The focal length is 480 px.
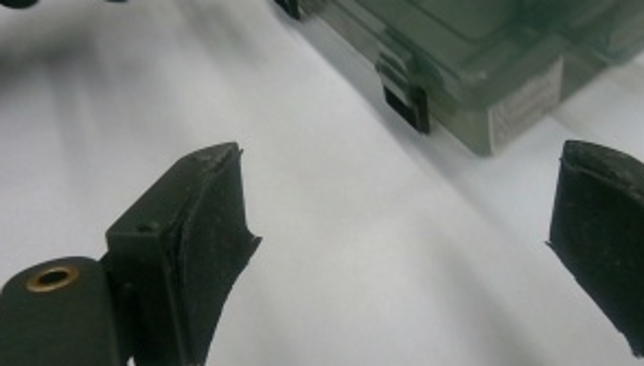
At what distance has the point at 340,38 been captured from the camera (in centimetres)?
25.4

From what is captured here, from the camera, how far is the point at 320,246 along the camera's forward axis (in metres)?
0.18

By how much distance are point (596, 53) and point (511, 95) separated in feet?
0.13

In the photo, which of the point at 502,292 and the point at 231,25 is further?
the point at 231,25

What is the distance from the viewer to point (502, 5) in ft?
0.54

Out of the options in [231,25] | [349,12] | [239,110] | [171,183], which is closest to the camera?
[171,183]

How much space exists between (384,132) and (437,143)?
24 mm

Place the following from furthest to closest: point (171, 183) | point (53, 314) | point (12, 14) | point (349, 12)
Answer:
point (12, 14), point (349, 12), point (171, 183), point (53, 314)

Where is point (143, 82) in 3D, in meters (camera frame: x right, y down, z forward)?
(-0.105, -0.060, 0.294)

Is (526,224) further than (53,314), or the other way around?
(526,224)

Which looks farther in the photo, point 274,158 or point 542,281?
point 274,158

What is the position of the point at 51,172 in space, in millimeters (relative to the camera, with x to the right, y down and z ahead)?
(-148, -6, 274)

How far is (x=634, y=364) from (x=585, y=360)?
0.041ft

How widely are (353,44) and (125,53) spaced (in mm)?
166

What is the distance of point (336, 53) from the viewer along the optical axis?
0.25 meters

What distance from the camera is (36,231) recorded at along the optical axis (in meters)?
0.25

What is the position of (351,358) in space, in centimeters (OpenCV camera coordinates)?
(1.0, 5.8, 15.7)

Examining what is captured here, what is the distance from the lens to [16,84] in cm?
34.9

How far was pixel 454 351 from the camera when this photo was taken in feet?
0.48

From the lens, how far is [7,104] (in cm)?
33.6

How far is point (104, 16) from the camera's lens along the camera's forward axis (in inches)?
14.30

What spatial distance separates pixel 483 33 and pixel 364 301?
100 mm

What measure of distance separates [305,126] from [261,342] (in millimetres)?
100
